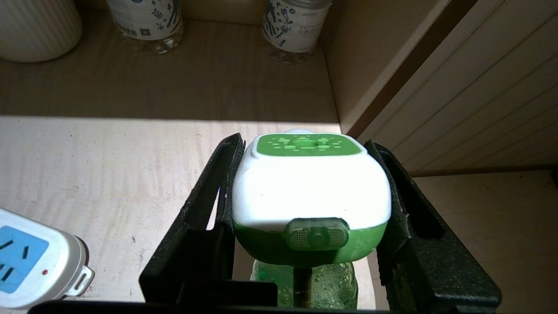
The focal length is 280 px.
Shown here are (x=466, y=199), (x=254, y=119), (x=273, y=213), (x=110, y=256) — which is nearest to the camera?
(x=273, y=213)

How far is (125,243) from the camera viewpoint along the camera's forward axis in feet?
0.718

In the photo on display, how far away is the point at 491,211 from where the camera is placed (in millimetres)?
1133

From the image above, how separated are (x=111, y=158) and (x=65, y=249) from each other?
0.290 ft

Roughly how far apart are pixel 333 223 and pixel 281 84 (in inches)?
10.87

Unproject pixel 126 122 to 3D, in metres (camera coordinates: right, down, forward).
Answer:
(-0.149, -0.034, 0.269)

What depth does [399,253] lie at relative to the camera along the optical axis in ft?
0.247

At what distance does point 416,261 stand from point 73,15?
0.366 meters

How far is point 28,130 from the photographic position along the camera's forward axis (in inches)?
9.80

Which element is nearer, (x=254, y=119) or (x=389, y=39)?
(x=389, y=39)

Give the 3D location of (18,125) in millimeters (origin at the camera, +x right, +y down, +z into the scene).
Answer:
(-237, -29, 250)

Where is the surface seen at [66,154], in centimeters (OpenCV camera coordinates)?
(-18.9, -0.3, 24.4)

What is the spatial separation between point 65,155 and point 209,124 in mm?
128

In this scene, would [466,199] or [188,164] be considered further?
[466,199]

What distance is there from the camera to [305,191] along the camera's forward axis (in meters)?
0.076

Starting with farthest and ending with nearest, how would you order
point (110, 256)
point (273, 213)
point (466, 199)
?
point (466, 199), point (110, 256), point (273, 213)

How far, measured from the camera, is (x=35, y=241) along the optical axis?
0.183 m

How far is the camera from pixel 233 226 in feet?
0.270

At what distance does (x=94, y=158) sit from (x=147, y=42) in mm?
132

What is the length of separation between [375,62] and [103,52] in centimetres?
28.3

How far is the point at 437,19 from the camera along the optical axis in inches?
6.85

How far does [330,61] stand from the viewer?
13.76 inches

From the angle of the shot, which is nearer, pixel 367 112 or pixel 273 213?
pixel 273 213
